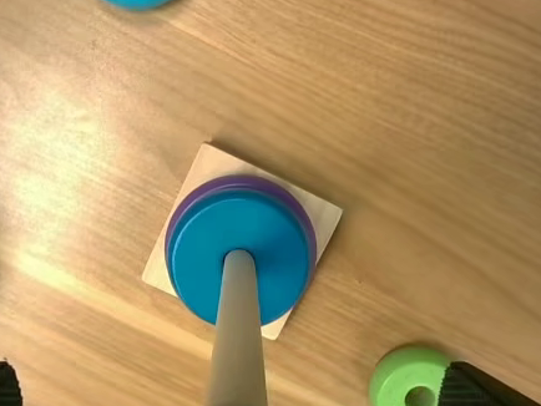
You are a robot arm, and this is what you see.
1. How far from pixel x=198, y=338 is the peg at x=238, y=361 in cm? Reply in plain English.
Just about 18cm.
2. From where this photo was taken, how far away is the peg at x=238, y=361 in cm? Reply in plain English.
12cm from the camera.
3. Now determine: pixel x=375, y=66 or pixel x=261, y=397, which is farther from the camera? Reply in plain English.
It's pixel x=375, y=66.
